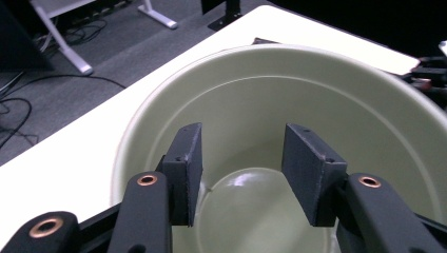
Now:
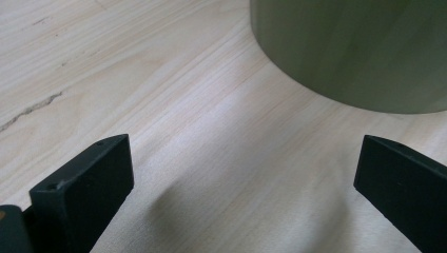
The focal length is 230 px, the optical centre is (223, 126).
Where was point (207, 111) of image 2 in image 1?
out of view
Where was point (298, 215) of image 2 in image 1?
out of view
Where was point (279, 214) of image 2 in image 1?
out of view
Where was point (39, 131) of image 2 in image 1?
out of view
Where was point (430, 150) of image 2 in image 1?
out of view
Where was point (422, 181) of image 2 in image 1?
on the gripper
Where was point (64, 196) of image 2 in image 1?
on the gripper
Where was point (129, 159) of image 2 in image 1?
on the gripper
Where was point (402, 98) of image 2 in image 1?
out of view
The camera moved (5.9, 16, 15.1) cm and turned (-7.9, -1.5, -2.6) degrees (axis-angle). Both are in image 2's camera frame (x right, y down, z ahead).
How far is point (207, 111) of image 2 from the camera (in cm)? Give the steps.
Match in image 1: out of view, so can't triangulate
Depth by eye ≈ 13.1 cm
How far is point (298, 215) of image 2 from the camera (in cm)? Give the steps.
Match in image 1: out of view, so can't triangulate
Depth by eye ≈ 10.2 cm
